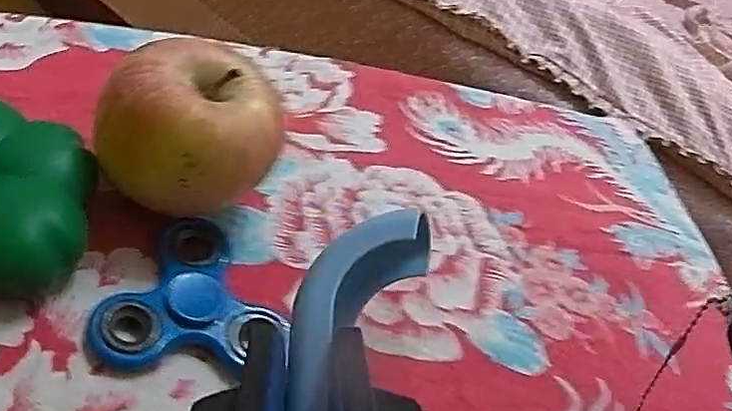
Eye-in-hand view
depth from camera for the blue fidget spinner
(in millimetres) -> It's roughly 206 mm from the lens.
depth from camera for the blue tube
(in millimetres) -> It's roughly 131 mm from the lens.
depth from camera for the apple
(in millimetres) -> It's roughly 206 mm from the lens.
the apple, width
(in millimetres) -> Somewhere near 67 mm.
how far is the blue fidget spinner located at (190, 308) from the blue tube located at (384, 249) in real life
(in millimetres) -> I get 98 mm.
